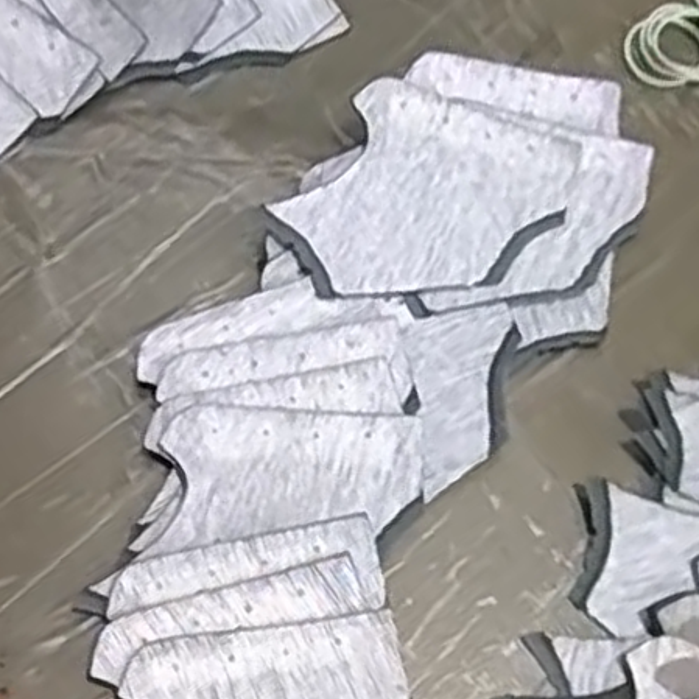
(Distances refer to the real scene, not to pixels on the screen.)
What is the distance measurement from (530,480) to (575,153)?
0.531 ft

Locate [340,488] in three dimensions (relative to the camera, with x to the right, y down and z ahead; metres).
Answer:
(-0.004, 0.056, 0.398)

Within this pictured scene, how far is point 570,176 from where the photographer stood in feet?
1.590

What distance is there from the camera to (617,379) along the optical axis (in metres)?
0.450

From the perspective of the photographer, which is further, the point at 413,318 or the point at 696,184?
the point at 696,184

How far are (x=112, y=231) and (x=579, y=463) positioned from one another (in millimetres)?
229

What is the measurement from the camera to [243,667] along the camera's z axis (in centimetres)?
35.9

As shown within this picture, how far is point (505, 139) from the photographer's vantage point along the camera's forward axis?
0.485 metres

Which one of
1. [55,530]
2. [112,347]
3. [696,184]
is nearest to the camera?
[55,530]

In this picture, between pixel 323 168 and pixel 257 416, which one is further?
pixel 323 168

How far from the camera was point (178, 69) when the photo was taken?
505 millimetres

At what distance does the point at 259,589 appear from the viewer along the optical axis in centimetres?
37.3

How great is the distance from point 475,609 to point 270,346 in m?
0.137

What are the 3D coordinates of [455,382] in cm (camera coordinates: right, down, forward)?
(4.3, 1.5, 42.9)

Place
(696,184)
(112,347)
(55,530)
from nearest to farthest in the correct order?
(55,530)
(112,347)
(696,184)

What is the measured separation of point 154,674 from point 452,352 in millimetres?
182

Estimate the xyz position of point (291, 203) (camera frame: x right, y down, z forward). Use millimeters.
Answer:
(-26, -62, 451)

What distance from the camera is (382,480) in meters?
0.399

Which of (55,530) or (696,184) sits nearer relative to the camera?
(55,530)

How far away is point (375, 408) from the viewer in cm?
41.5

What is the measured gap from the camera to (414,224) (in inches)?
18.01

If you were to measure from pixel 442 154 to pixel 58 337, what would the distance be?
0.189 metres

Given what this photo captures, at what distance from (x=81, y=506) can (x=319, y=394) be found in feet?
0.352
